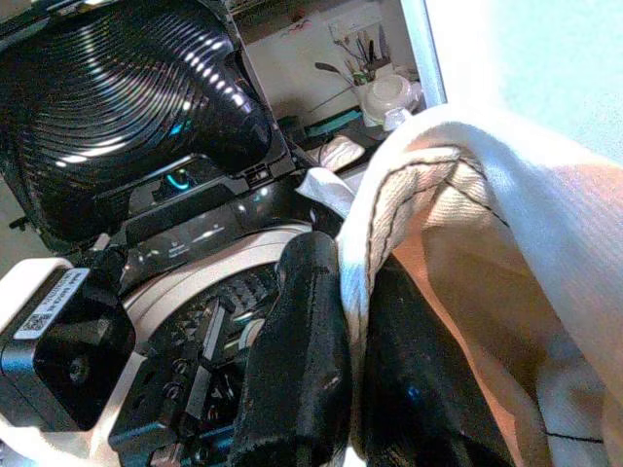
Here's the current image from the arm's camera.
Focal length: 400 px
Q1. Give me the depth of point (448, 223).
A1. 88 millimetres

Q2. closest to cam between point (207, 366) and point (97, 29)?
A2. point (207, 366)

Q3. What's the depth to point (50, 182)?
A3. 644 millimetres

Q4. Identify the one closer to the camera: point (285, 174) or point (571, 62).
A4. point (571, 62)

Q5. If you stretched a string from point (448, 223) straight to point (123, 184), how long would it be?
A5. 675 millimetres

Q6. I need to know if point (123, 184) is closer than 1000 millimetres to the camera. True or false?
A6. true

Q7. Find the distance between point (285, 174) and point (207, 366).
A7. 580 millimetres

